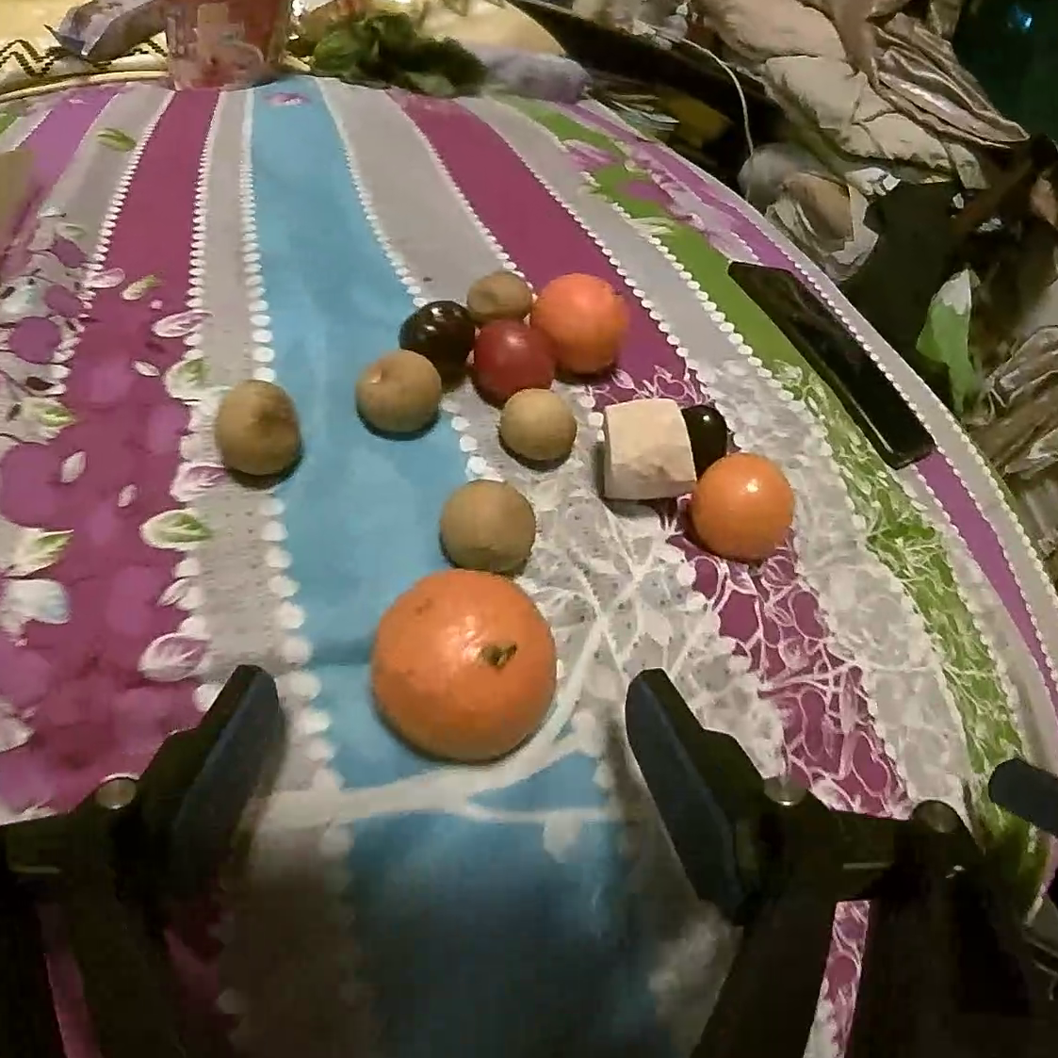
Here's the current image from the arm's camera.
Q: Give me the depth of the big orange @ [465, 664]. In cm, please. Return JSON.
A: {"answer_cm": 11.3}
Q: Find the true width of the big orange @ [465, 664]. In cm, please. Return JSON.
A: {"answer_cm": 4.0}
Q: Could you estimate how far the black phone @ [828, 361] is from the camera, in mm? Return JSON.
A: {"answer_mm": 272}
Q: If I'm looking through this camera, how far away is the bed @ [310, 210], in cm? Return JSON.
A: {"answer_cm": 25.0}
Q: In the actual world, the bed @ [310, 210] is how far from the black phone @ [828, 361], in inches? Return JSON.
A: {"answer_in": 11.5}
